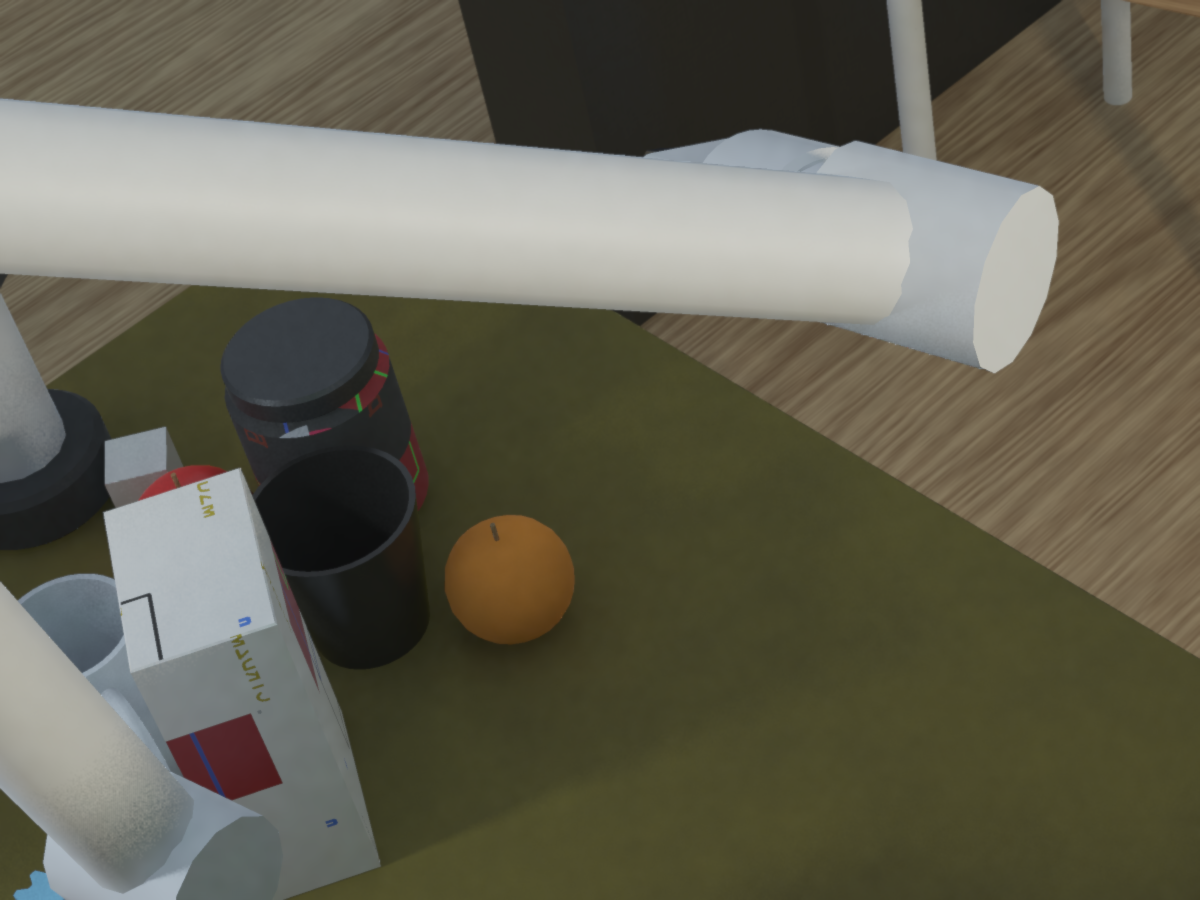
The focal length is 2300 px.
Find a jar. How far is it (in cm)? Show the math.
Position in the image: (315, 388)
Opposite edges: (241, 443), (400, 390)
Size in the image = √((400 − 241)² + (443 − 390)²) = 168 px
True size ≈ 8.1 cm
Distance from the camera = focal length × true size / size in the image = 2300 × 8.1 / 168 = 110.9 cm
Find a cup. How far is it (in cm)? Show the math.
Position in the image: (339, 529)
Opposite edges: (316, 450), (402, 655)
Size in the image = √((402 − 316)² + (655 − 450)²) = 222 px
True size ≈ 10.6 cm
Distance from the camera = focal length × true size / size in the image = 2300 × 10.6 / 222 = 109.8 cm
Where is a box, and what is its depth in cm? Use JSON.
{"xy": [238, 674], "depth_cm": 91.7}
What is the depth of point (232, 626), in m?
0.907
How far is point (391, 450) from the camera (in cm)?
113.1
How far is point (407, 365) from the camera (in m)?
1.256
